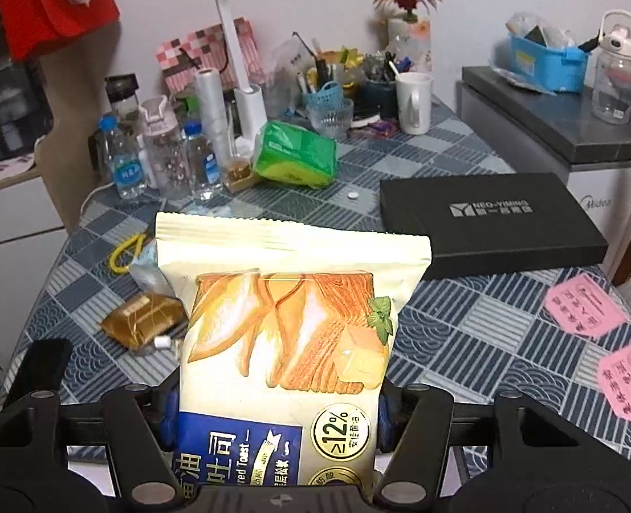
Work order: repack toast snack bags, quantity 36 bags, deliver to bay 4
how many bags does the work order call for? The work order calls for 36 bags.
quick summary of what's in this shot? A black gripper holds a cream and blue toast package over a cluttered table with a patterned blue-grey cloth, bottles, a white mug, a green pack and a flat black box.
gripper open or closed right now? The gripper is closed around a bread package, with its jaws held apart by it.
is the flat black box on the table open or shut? The flat black box is shut.
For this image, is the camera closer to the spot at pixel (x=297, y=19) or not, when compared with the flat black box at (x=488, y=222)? nope
